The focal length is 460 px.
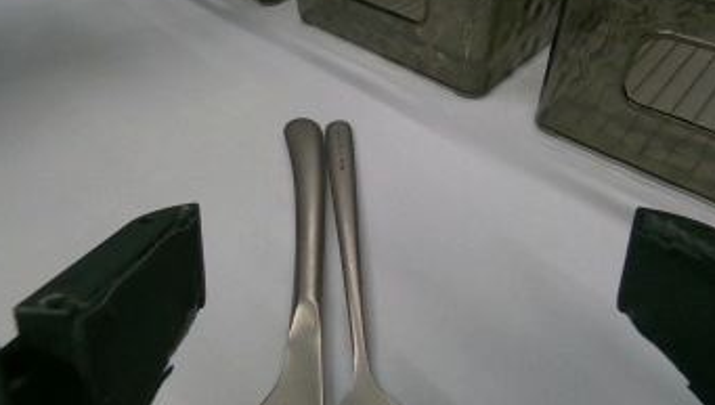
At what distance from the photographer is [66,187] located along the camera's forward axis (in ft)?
0.715

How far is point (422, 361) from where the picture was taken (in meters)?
0.147

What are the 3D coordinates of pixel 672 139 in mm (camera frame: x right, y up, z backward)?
(123, 25, -174)

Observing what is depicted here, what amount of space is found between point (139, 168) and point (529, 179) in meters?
0.182

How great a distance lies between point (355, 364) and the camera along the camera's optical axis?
14.8 centimetres

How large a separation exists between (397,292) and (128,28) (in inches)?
11.23

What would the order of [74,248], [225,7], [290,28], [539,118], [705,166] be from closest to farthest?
1. [705,166]
2. [74,248]
3. [539,118]
4. [290,28]
5. [225,7]

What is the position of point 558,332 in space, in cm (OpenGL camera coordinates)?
(6.6, -4.3, -14.9)

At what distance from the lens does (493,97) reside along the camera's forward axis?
234mm

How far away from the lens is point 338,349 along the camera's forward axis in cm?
15.2

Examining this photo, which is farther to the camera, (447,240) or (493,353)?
(447,240)

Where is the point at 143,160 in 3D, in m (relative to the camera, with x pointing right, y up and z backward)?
(-0.106, 0.021, -0.226)

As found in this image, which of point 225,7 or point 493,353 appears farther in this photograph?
point 225,7

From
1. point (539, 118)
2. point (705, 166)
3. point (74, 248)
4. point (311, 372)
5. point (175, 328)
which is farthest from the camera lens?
point (539, 118)

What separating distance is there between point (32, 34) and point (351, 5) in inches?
9.64

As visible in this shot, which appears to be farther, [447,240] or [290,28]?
[290,28]

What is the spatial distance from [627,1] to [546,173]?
7.2 cm

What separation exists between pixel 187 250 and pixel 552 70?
0.175m

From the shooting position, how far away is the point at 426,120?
8.93 inches

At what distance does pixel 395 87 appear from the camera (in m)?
0.248

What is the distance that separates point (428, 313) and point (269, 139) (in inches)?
4.72

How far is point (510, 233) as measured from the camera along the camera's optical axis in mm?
177

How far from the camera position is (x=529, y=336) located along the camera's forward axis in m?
0.149
